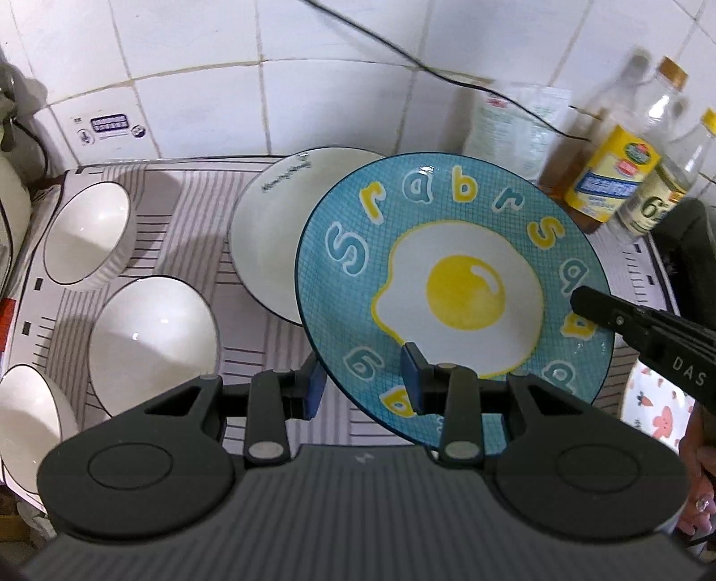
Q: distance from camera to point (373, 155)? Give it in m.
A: 0.331 m
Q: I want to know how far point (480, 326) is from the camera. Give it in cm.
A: 18.9 cm
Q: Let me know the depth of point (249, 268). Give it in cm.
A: 27.6 cm
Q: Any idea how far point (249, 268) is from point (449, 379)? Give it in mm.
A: 216 mm
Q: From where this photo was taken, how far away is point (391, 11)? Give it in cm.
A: 22.3 cm
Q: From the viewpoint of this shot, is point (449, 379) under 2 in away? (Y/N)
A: N
